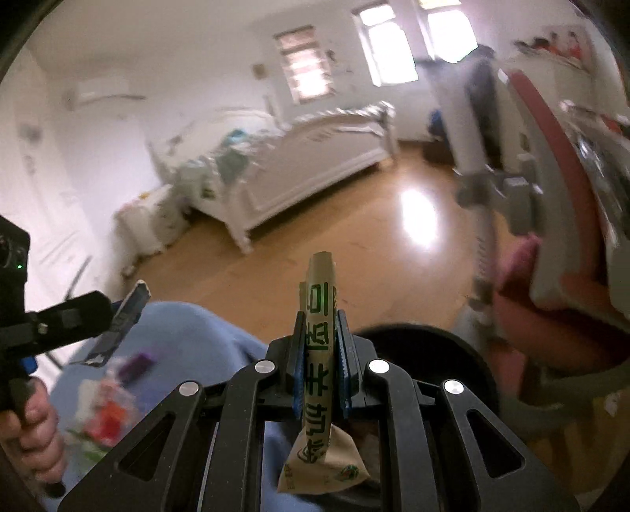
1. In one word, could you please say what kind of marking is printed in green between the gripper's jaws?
Text
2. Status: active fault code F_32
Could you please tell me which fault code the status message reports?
The status message reports fault code F_32.
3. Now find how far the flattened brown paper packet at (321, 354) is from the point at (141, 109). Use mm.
3766 millimetres
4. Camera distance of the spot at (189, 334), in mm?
284 millimetres
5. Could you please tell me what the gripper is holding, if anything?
A crumpled paper wrapper
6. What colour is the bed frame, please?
The bed frame is white.
